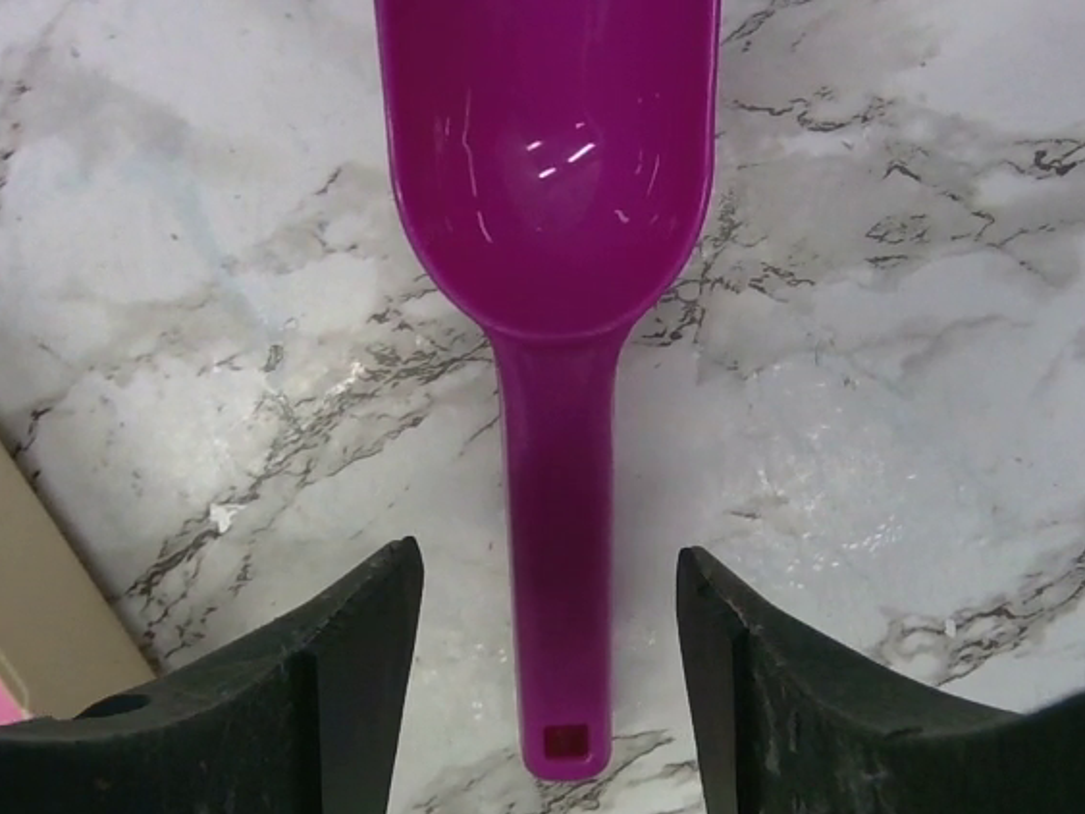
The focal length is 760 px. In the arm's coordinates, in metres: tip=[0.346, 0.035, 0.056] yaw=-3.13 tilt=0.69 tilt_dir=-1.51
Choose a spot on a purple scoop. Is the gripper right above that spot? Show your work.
Purple scoop: pixel (554, 120)
Where the gripper would land: (548, 555)
Offset right in the image ≈ 0.004 m
Offset up in the image ≈ 0.083 m
Image right, in the arm's axes = (cos(yaw), sin(yaw)) = (cos(-3.13), sin(-3.13)) = (-1.000, -0.012)
Image up, in the arm's axes = (-sin(yaw), cos(yaw)) = (0.012, -1.000)
Move = offset right · image right + offset up · image up = 0.004 · (-1.000, -0.012) + 0.083 · (0.012, -1.000) = (-0.003, -0.083) m
Goal = tip + move = (0.346, 0.035) + (-0.003, -0.083) = (0.343, -0.048) m
Length of the move = √((-0.003)² + (-0.083)²) = 0.083 m
Lined up (within 0.02 m)? 0.083 ≥ 0.02, so no
